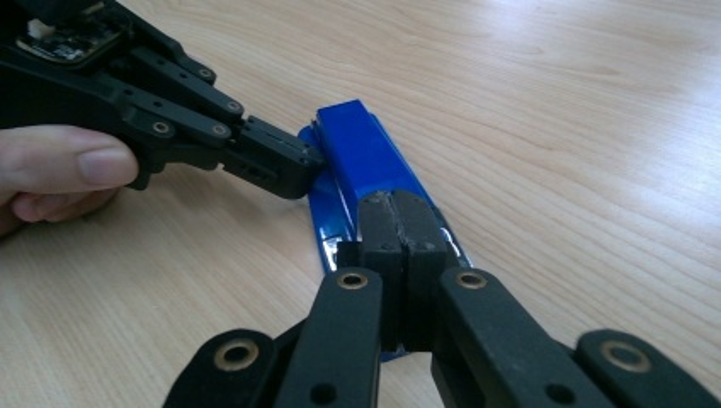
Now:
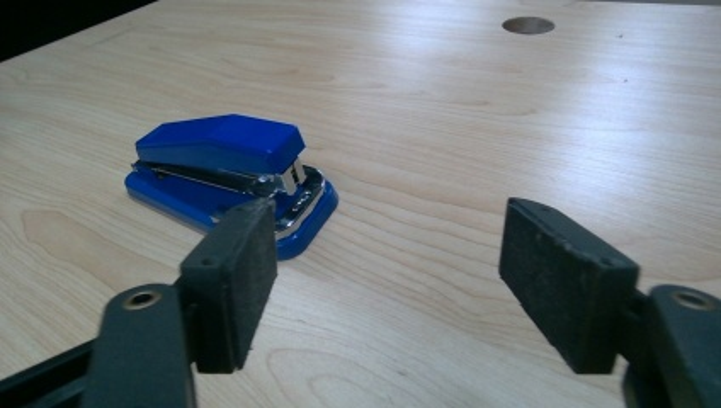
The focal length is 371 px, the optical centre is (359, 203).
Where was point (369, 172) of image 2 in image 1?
[629, 196]
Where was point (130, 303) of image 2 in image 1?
on the gripper
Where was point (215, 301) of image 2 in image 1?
on the gripper
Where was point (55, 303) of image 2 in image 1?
[259, 294]
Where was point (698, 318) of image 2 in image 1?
on the gripper
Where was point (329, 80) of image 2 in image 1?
[536, 54]
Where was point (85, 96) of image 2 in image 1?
[244, 32]
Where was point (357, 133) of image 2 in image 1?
[596, 135]
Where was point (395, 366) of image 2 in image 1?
out of view
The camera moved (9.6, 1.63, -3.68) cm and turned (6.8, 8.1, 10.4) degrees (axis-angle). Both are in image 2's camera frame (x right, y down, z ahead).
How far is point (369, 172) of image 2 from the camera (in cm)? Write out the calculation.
Same point in image 1: (629, 196)
Lens distortion: small
With the camera's turn undone = (629, 196) rotated by (-6.8, -8.1, -10.4) degrees = (554, 199)
Parallax in x = 554 - 369 = 185 px
Pixels from centre = 554 - 359 = 195 px
Depth = (focal length * move right - pixels from centre * move ahead) / parallax = (371 * 9.6 - 195 * (-3.68)) / 185 = (3561.6 - (-717.6)) / 185 = 4279.2 / 185 = 23.1 cm
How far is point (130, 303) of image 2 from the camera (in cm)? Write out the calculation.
Same point in image 1: it moves with the camera, so can't triangulate
Depth ~ 6.4 cm
